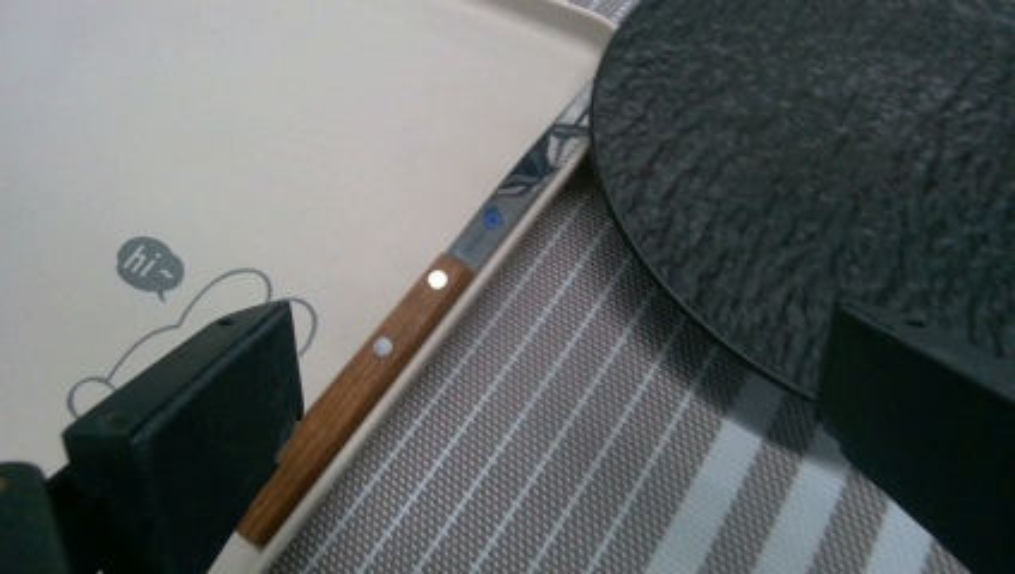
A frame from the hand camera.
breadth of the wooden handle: 15 millimetres
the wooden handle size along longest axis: 95 millimetres
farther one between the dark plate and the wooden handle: the dark plate
